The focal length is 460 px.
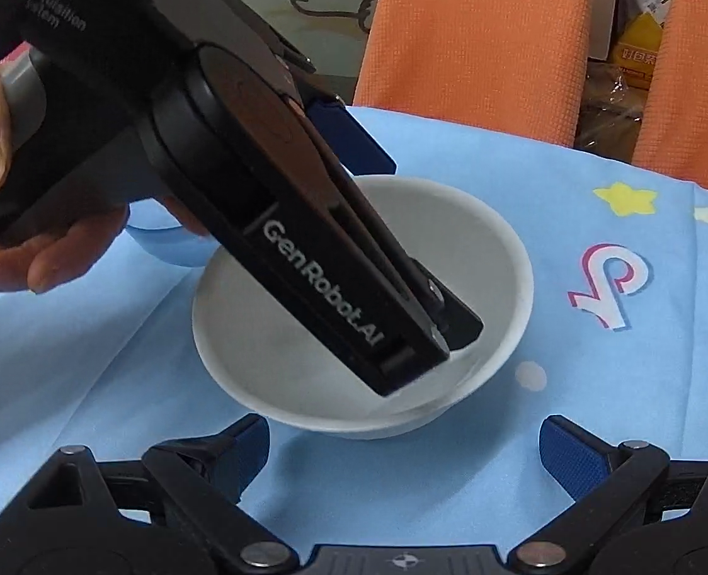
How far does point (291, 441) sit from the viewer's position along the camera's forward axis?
17.3 cm

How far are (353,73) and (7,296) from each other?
55.42 inches

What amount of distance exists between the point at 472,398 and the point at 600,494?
0.11m

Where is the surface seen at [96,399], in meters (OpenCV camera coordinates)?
(-0.125, 0.052, 0.197)

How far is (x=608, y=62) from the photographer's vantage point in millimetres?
827

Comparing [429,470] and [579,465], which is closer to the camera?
[579,465]

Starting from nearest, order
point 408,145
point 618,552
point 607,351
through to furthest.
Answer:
point 618,552 → point 607,351 → point 408,145

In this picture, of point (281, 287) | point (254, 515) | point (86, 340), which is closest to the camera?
point (281, 287)

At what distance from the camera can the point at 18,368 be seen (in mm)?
217

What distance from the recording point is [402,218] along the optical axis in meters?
0.20

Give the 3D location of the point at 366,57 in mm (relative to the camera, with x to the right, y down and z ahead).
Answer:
(14, -402, 755)

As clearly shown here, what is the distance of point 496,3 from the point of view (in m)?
0.59

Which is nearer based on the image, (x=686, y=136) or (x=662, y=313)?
(x=662, y=313)

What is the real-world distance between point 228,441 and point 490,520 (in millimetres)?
91

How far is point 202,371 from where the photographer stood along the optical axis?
0.657 ft

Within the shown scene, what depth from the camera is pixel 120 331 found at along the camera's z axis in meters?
0.23

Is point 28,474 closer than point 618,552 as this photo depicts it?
No

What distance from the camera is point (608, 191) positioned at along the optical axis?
249mm

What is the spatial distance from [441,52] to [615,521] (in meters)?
0.75

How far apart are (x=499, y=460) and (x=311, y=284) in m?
0.11

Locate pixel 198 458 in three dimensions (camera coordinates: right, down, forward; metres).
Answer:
(-0.035, 0.037, 0.095)

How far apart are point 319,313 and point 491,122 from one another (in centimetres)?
67.8

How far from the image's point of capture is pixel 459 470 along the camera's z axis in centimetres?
15.5
